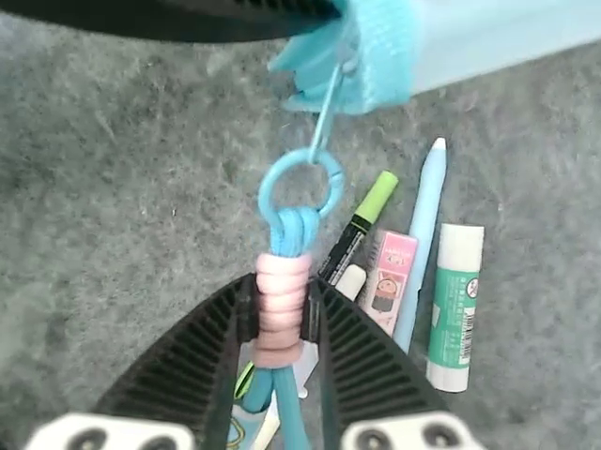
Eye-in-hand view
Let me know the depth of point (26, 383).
18.8 cm.
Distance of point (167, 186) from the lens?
19.1 cm.
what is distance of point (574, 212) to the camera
22.5 cm.
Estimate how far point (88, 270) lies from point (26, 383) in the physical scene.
5.8 cm.
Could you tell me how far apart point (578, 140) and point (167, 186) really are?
20.9 cm.
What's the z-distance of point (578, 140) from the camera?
22.2 cm.
